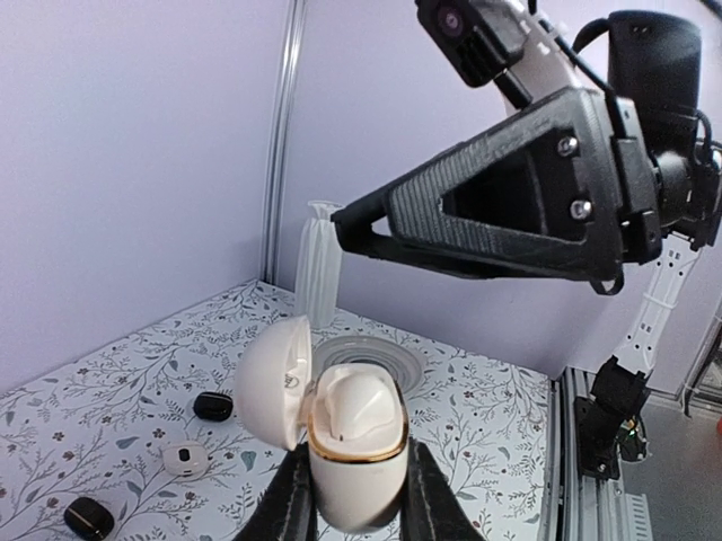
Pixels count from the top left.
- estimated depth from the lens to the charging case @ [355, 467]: 6.9 cm.
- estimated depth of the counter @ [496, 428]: 52.1 cm.
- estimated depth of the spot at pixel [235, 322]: 72.0 cm.
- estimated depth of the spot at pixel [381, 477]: 7.0 cm.
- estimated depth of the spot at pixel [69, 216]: 45.6 cm.
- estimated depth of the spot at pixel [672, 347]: 58.7 cm.
